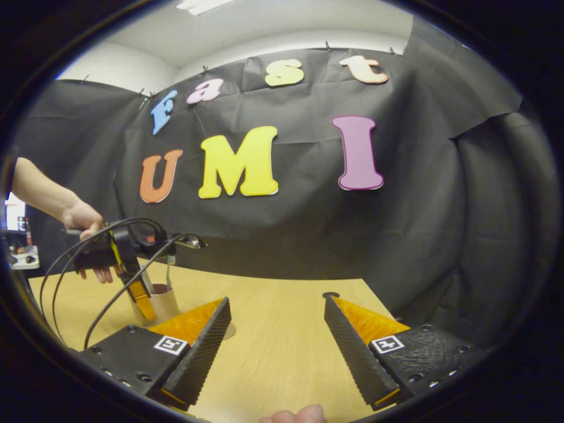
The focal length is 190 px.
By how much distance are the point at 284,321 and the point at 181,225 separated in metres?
0.63

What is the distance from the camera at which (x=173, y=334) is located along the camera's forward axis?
0.07 m

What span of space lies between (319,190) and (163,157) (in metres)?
0.84

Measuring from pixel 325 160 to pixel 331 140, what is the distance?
9.1 centimetres

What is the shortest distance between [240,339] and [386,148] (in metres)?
0.76

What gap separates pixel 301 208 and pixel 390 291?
48.4 cm

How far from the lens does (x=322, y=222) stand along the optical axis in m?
0.62

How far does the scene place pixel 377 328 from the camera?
0.08 metres

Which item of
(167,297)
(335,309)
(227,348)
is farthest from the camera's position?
(167,297)

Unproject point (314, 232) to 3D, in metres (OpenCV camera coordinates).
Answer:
(0.111, 0.082, 0.630)

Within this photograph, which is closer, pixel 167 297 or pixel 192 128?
pixel 167 297

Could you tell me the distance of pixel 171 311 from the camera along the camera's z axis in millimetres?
314

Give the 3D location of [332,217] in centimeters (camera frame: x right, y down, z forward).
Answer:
(16.9, 2.3, 60.9)

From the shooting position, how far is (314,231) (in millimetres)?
631

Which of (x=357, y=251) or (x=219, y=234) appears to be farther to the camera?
(x=219, y=234)

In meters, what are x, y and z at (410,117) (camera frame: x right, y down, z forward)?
(0.511, -0.427, 0.521)

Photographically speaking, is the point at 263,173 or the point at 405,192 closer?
the point at 405,192

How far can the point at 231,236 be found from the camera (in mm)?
697

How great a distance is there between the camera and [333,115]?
618mm

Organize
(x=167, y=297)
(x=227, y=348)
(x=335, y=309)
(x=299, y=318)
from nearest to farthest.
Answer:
(x=335, y=309), (x=227, y=348), (x=167, y=297), (x=299, y=318)

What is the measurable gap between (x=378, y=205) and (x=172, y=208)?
86.4 cm

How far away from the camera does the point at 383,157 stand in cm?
55.4

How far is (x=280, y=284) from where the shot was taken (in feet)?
2.04
